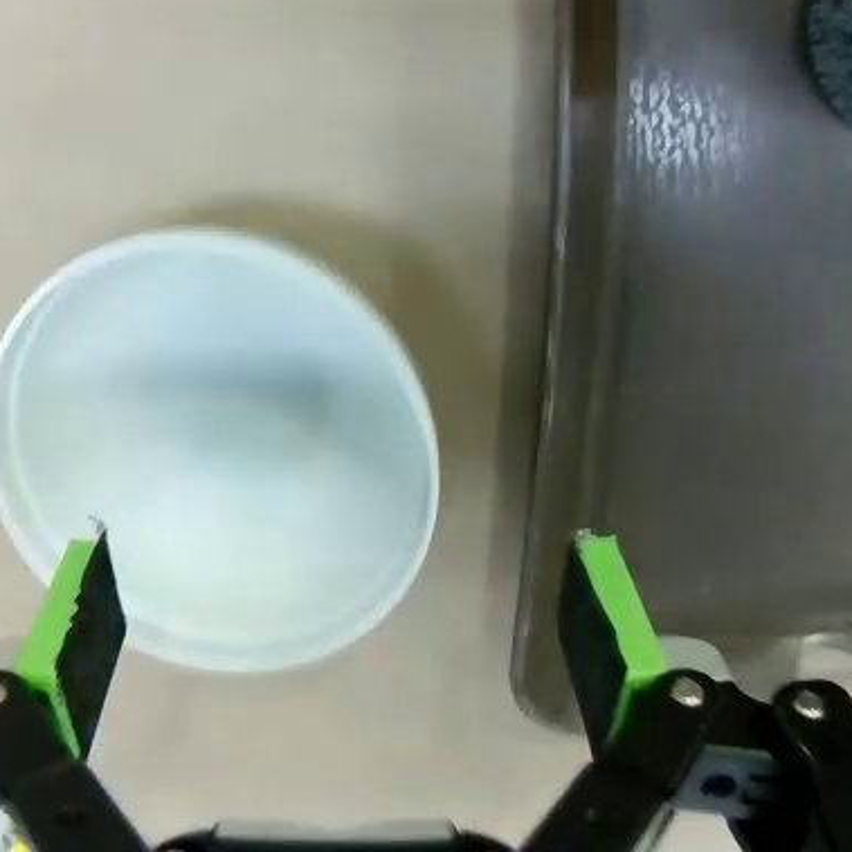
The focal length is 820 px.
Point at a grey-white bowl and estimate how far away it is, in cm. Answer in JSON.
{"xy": [210, 450], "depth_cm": 23.8}
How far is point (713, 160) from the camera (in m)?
0.190
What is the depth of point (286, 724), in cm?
26.9
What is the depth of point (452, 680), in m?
0.253
